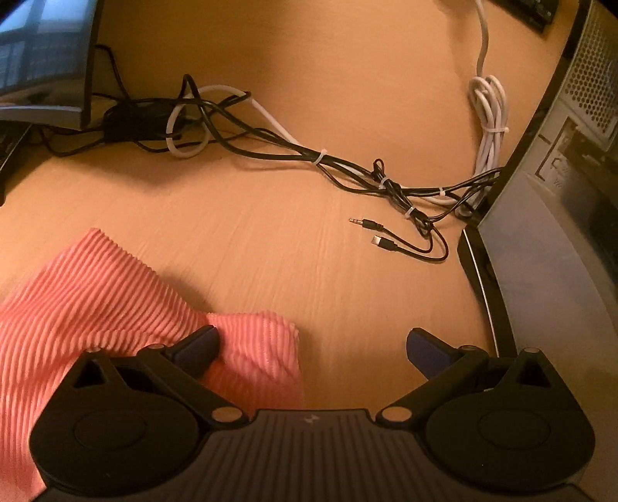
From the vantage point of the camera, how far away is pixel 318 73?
28.4 cm

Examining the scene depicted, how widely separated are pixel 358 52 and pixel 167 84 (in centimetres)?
25.7

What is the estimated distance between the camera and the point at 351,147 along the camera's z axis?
0.337 m

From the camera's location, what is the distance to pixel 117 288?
0.108 m

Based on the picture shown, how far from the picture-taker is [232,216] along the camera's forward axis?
0.836ft

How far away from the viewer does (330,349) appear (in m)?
0.193

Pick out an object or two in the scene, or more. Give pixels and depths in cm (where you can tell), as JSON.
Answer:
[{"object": "glass-sided computer case", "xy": [560, 232]}, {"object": "monitor", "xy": [43, 62]}, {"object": "cloth", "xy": [77, 309], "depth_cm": 9.2}]

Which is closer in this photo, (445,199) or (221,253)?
(221,253)

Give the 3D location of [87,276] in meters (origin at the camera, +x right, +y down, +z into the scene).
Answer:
(-0.100, 0.007, 0.099)

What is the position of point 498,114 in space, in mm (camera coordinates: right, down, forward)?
(205, -162, 239)

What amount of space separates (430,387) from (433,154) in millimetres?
326

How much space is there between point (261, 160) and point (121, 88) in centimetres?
27.5

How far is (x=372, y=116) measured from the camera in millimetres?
307

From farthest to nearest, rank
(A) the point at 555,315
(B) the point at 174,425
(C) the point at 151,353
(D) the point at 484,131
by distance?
(D) the point at 484,131 > (A) the point at 555,315 > (C) the point at 151,353 > (B) the point at 174,425

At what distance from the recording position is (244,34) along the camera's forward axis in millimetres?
257

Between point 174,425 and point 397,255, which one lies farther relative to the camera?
point 397,255

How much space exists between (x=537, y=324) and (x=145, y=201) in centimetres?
35.6

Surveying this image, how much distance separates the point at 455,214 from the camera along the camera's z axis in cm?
35.0
